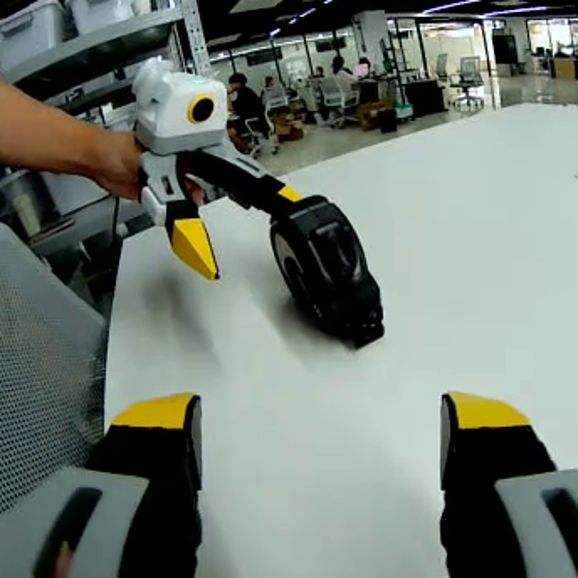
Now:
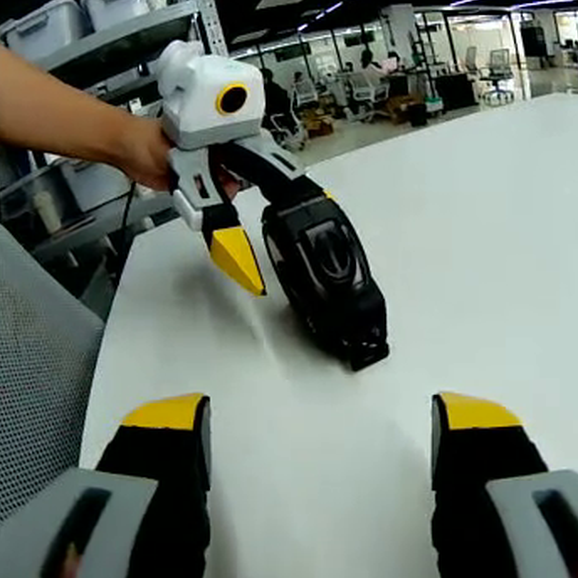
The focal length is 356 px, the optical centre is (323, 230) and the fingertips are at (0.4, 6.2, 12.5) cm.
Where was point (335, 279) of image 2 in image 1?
[341, 271]
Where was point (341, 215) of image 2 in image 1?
[343, 217]
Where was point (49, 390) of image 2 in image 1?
[58, 386]
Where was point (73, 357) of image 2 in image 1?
[80, 353]
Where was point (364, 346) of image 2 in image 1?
[364, 327]
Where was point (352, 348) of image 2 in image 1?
[353, 329]
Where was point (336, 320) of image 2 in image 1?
[340, 305]
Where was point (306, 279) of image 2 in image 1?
[316, 272]
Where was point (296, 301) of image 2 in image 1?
[302, 292]
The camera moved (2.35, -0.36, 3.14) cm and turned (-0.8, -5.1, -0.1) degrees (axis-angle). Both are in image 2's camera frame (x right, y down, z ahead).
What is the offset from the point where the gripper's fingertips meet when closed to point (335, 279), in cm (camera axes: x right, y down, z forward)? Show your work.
Same point in image 1: (341, 271)
Lens distortion: small
Corrected for the turn = (341, 271) rotated by (0.8, 5.1, 0.1) degrees = (373, 266)
Shift in x = 373 - 335 = 38 px
Pixels from centre = 373 - 323 = 50 px
Depth = (focal length * move right - pixels from centre * move ahead) / shift = (356 * 2.35 - 50 * 3.14) / 38 = (836.6 - 157) / 38 = 679.6 / 38 = 17.9 cm
Right of the camera = (x - centre x) * depth / focal length = (335 - 323) * 17.9 / 356 = 0.6 cm
Down from the camera = (y - centre y) * depth / focal length = (279 - 230) * 17.9 / 356 = 2.5 cm
Offset = (right, down, depth) - fingertips = (0.6, 2.5, 17.9) - (0.4, 6.2, 12.5) = (0.2, -3.7, 5.4) cm
Between the fingers? no
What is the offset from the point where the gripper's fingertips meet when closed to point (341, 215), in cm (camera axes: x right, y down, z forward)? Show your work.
Same point in image 1: (343, 217)
Lens distortion: small
Corrected for the turn = (343, 217) rotated by (0.8, 5.1, 0.1) degrees = (375, 212)
Shift in x = 375 - 341 = 34 px
Pixels from centre = 375 - 323 = 52 px
Depth = (focal length * move right - pixels from centre * move ahead) / shift = (356 * 2.35 - 52 * 3.14) / 34 = (836.6 - 163.28) / 34 = 673.32 / 34 = 19.8 cm
Right of the camera = (x - centre x) * depth / focal length = (341 - 323) * 19.8 / 356 = 1.0 cm
Down from the camera = (y - centre y) * depth / focal length = (215 - 230) * 19.8 / 356 = -0.8 cm
Offset = (right, down, depth) - fingertips = (1.0, -0.8, 19.8) - (0.4, 6.2, 12.5) = (0.6, -7.0, 7.3) cm
Between the fingers? no
